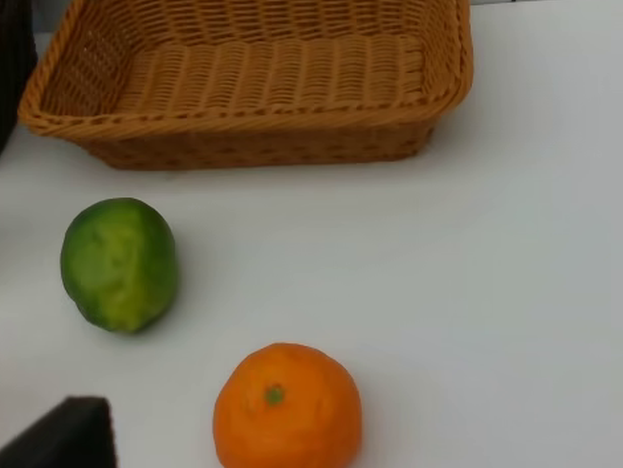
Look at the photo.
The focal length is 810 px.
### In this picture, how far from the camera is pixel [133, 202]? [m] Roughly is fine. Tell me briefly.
Roughly 0.47 meters from the viewpoint.

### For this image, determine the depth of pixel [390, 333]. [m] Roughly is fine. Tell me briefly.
It's about 0.46 meters away.

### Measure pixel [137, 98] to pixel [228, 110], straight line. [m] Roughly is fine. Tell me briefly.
Just about 0.17 meters.

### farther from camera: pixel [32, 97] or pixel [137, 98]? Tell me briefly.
Pixel [137, 98] lies farther out.

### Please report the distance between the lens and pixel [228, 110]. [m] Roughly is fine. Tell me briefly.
It's 0.50 meters away.

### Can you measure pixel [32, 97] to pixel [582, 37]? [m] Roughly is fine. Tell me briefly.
Just about 0.41 meters.

